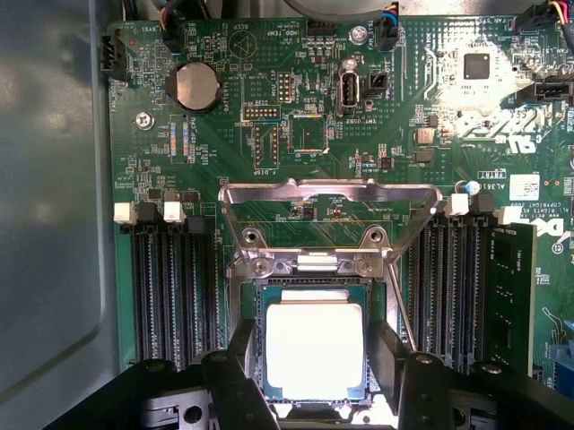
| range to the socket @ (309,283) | 156mm |
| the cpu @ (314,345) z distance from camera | 156mm |
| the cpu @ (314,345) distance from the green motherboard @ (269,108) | 107mm |
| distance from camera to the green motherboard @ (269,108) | 157mm |
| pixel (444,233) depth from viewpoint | 155mm |
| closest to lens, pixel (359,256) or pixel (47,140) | pixel (47,140) |
